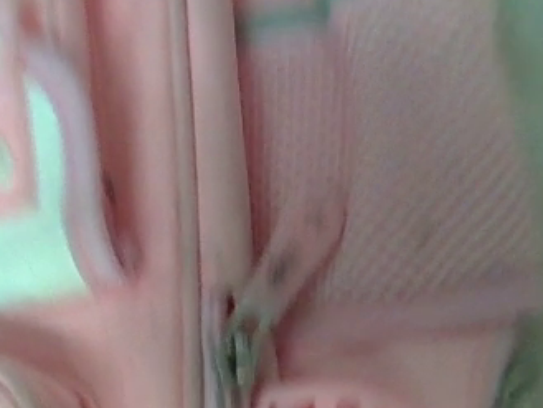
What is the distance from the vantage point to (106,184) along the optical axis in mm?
154

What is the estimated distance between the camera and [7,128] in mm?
168

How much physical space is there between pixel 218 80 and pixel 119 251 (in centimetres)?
4.6

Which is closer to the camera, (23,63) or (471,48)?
(471,48)

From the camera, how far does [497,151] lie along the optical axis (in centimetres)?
13.8

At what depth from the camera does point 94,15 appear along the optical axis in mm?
167

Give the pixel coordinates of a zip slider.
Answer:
[240, 351]

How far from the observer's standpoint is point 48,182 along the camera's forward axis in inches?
6.14

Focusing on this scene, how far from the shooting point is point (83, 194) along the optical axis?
5.89 inches

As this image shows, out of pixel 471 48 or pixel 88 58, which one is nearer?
pixel 471 48

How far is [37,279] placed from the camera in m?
0.159

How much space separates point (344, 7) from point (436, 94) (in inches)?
1.09

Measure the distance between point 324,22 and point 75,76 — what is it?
6.1 centimetres

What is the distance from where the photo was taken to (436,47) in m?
0.141

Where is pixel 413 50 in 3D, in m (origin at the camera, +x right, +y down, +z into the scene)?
(0.029, -0.031, 0.142)

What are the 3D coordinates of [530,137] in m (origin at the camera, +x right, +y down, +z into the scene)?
(0.066, -0.016, 0.177)

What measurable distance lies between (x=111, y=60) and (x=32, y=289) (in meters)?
0.061
